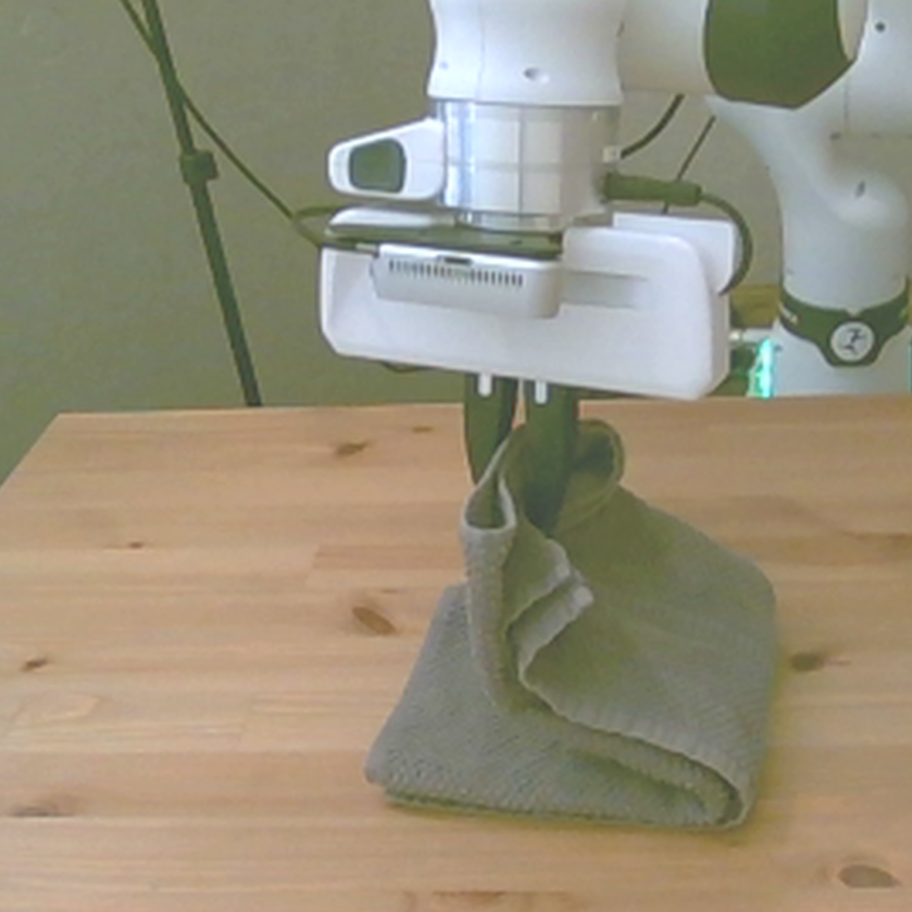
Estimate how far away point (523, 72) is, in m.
0.560
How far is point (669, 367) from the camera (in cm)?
60.1
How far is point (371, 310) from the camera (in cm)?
64.2
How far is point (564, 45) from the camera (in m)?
0.563
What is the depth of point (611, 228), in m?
0.591
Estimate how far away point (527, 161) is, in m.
0.571
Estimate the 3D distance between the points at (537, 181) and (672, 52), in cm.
10.1
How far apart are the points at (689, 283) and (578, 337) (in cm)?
6.0
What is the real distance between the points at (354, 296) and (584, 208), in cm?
12.8
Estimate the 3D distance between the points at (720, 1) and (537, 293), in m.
0.153
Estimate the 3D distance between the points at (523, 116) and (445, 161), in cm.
4.2
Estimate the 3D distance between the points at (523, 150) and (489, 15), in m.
0.056
